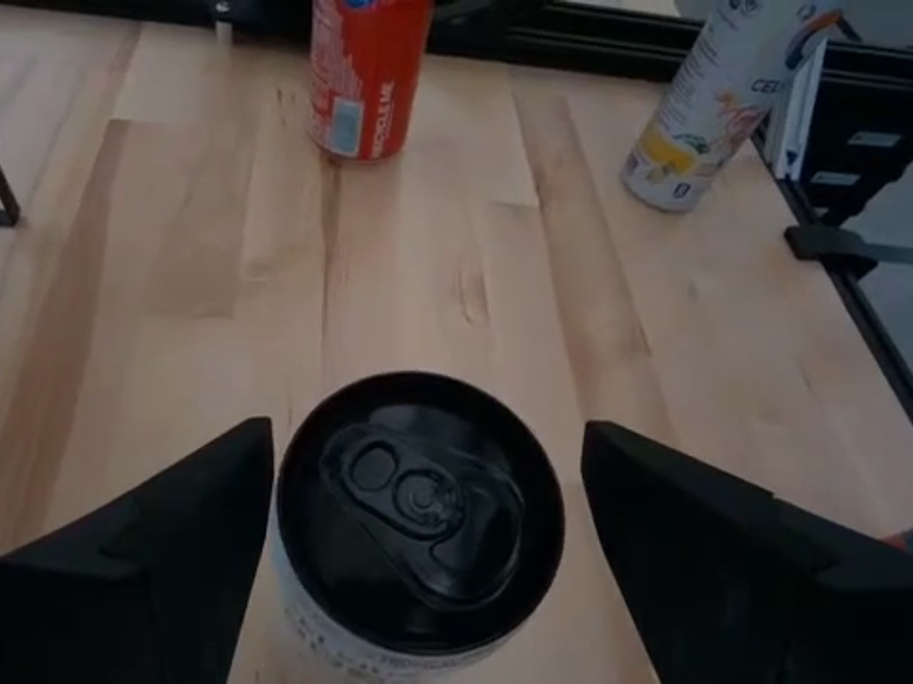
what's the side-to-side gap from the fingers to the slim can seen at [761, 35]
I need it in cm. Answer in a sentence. Seen from the wrist camera, the slim can seen at [761, 35] is offset from the fingertips by 18.4 cm to the right.
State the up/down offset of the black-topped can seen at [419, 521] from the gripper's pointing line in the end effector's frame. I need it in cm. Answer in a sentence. Looking through the wrist camera, the vertical separation between the gripper's forward line and the black-topped can seen at [419, 521] is 1.6 cm down.
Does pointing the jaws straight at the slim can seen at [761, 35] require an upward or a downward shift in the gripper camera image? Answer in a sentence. As shown by the wrist cam, the gripper reaches the slim can seen at [761, 35] in aim by moving up.
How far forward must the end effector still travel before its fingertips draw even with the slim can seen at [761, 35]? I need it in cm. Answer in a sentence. In the pointing direction, the distance still to close between the jaws and the slim can seen at [761, 35] is 26.0 cm.
